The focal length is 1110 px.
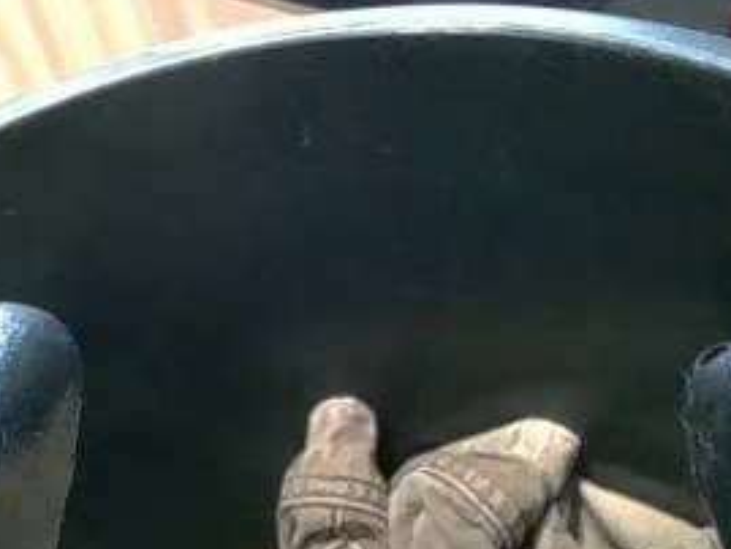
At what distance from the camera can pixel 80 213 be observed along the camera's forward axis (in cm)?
27.9

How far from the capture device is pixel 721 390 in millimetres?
98

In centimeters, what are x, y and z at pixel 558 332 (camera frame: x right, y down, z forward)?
(5.2, 1.6, 30.6)

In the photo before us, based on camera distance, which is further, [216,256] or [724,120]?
[216,256]

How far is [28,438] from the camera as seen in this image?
8.2cm

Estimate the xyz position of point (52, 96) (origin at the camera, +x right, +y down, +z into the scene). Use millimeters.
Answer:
(-74, -42, 259)

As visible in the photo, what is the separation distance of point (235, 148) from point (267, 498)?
0.135 metres

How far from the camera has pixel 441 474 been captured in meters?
0.323

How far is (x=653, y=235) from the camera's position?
265 millimetres

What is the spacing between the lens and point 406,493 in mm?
329

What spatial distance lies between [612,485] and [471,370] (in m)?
0.054

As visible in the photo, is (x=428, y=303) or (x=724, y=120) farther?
(x=428, y=303)

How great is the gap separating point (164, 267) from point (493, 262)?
89 mm

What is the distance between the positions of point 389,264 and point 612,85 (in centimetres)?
9.0

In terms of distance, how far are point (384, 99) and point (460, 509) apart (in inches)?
4.77

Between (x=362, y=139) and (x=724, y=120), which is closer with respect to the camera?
(x=724, y=120)

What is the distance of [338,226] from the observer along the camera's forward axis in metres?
0.302

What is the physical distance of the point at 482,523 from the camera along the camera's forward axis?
12.40 inches

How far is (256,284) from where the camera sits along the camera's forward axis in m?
0.316

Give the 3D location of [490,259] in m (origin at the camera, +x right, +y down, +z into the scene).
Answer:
(0.033, -0.004, 0.299)

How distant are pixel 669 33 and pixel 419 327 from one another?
0.121 meters
